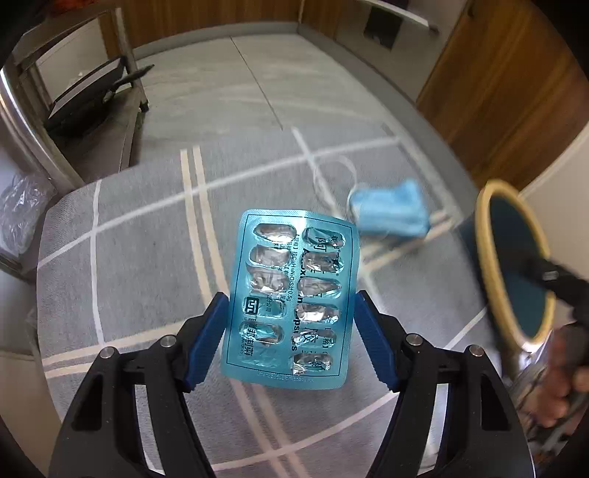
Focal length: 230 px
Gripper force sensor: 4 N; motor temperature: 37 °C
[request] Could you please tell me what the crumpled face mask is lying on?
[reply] The face mask is lying on a grey checked cloth.
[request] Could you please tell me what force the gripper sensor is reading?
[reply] It reads 4 N.
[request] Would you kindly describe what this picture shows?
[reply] A blue blister pack sits between the two fingers of a gripper above a grey checked cloth, with a crumpled blue face mask lying nearby.
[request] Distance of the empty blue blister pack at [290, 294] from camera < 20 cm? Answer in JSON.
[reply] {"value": true}
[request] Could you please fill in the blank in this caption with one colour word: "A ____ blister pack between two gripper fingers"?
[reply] Blue
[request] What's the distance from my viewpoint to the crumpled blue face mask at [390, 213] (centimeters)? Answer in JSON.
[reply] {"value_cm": 19.1}
